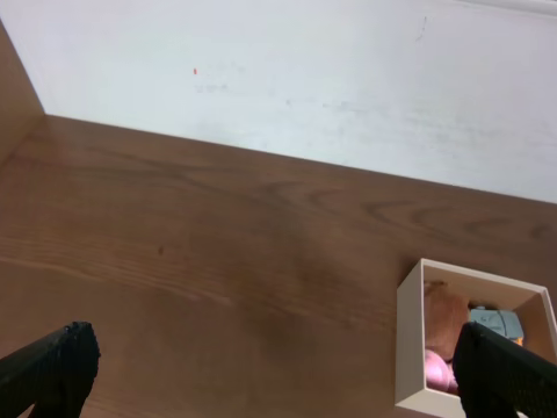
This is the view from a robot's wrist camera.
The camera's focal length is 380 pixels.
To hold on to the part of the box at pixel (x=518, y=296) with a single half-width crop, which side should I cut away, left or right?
left

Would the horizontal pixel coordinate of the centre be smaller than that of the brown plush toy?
yes

